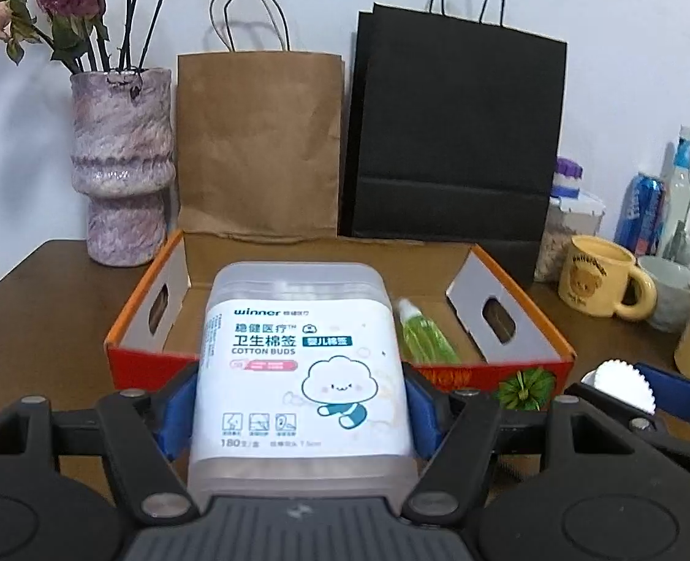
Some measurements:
Prompt: Identify the one closer to the camera: pixel <276, 200> or the green bottle at <427, 336>.
Response: green bottle at <427, 336>

Prompt: Identify the one closer to the camera: pixel <100, 248> or the open cardboard box at <519, 339>.
Response: open cardboard box at <519, 339>

Prompt: Identify the one closer to the camera: pixel <429, 263> or pixel <641, 539>.
Response: pixel <641, 539>

Prompt: Identify the one closer to the camera: pixel <11, 127> or pixel <550, 430>.
Response: pixel <550, 430>

Prompt: How far back from the lens is pixel <462, 222> (mm)?
Response: 543

